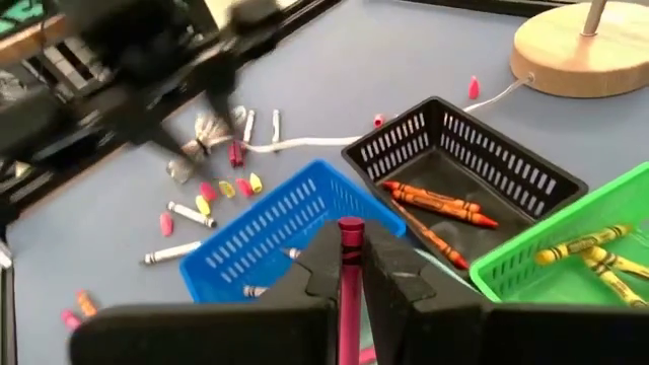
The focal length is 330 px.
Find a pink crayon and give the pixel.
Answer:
[349,252]

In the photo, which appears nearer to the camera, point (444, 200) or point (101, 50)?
point (101, 50)

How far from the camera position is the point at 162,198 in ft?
1.376

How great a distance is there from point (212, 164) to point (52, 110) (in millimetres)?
263

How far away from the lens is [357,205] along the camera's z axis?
27.8 centimetres

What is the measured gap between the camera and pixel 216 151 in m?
0.453

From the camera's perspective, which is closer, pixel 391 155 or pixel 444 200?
pixel 444 200

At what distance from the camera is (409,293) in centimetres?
6.3

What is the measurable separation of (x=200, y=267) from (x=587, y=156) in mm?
353

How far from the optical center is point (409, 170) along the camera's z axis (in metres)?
0.336

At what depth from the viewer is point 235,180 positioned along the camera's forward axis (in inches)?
15.89

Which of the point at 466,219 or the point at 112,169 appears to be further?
the point at 112,169

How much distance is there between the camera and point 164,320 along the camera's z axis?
1.37 inches

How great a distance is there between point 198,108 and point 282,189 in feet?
1.088

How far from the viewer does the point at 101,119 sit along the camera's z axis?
18.0 centimetres

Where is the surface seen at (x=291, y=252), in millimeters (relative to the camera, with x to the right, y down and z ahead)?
(-29, 65, 303)

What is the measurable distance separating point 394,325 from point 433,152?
293 millimetres

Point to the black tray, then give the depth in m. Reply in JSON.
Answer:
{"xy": [477, 173], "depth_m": 0.306}

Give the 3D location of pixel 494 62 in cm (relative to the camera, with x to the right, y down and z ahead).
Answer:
(21.7, -15.1, 41.5)

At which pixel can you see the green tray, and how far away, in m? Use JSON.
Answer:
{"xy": [548, 283], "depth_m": 0.231}
